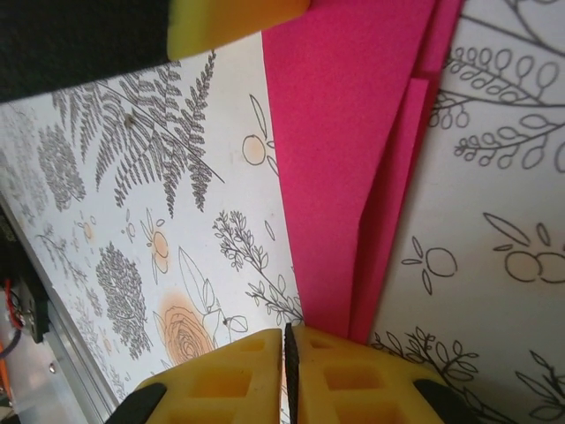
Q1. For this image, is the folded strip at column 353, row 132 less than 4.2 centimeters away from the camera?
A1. nope

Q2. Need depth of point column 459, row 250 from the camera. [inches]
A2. I'd estimate 2.4 inches.

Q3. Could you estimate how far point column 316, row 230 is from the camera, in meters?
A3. The camera is 0.078 meters from point column 316, row 230.

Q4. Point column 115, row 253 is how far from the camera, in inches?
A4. Maybe 6.7 inches.

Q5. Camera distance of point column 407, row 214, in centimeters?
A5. It's roughly 6.6 centimeters from the lens.

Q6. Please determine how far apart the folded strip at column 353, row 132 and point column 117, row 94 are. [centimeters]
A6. 10.8 centimeters

